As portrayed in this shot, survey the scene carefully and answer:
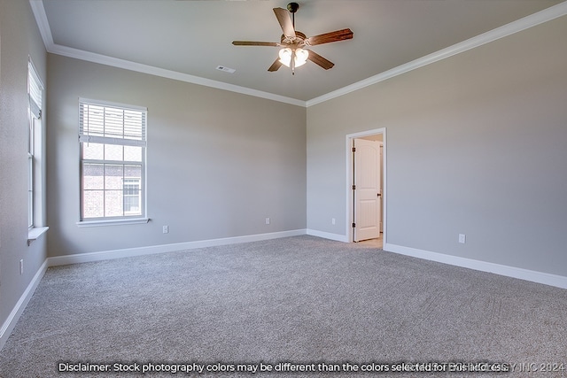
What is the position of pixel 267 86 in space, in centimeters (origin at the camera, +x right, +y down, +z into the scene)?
(-29, -194, 509)

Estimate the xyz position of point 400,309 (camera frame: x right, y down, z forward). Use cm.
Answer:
(103, 106, 236)

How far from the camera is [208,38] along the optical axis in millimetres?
3387

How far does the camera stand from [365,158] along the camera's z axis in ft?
17.9

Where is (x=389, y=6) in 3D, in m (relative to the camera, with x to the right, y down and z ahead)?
(1.09, -1.89, 2.79)

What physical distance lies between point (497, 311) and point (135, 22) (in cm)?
466

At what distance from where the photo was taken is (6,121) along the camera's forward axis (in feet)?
6.43

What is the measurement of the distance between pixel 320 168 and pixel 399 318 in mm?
3951

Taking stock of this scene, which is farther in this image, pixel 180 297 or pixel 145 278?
pixel 145 278

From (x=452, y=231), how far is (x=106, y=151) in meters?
5.10

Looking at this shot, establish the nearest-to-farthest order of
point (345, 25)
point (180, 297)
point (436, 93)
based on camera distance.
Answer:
point (180, 297)
point (345, 25)
point (436, 93)

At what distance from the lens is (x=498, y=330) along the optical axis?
6.63 ft

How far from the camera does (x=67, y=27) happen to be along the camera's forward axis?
10.4ft

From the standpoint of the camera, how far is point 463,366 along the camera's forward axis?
1.62 meters

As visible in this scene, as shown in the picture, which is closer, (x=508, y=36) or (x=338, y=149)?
(x=508, y=36)

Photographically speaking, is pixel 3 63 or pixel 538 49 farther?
pixel 538 49

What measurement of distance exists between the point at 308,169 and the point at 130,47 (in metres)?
3.91

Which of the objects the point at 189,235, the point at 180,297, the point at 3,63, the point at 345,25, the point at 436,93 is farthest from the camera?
the point at 189,235

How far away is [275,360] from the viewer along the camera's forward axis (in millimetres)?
1668

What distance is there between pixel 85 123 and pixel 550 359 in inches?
212

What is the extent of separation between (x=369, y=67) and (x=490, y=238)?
296 centimetres

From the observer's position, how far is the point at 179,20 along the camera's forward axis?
3033 millimetres

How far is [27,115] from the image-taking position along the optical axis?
101 inches
